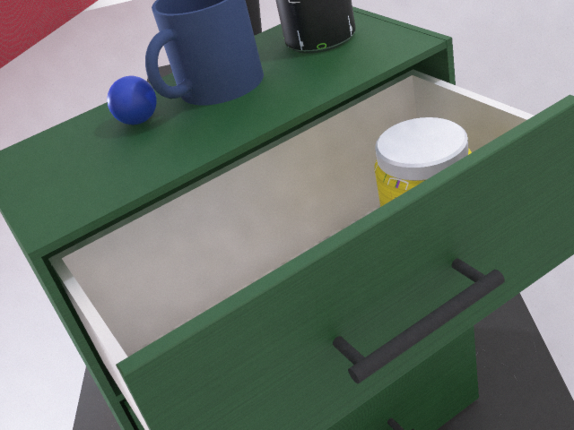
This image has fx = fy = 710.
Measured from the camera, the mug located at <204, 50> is fifty-six centimetres away.
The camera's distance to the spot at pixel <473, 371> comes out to eighty-two centimetres.
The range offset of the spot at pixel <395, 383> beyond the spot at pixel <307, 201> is eleven centimetres.
